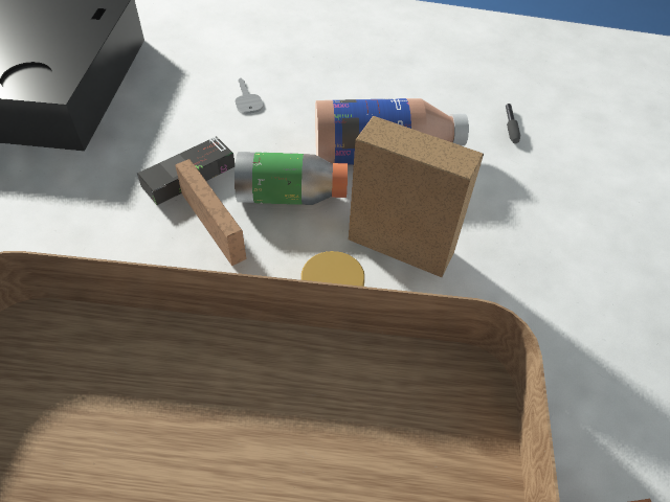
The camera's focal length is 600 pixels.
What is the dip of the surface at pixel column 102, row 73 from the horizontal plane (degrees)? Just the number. 90
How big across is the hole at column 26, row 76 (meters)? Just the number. 0.046
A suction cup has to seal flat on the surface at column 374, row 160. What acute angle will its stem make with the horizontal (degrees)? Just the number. 0
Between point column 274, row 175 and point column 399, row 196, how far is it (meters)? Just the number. 0.118
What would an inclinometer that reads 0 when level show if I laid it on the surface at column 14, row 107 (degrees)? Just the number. 90
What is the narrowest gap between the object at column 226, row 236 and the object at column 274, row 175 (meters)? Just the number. 0.019
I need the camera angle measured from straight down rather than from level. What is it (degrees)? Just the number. 38
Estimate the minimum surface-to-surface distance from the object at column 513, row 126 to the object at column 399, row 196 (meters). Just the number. 0.158
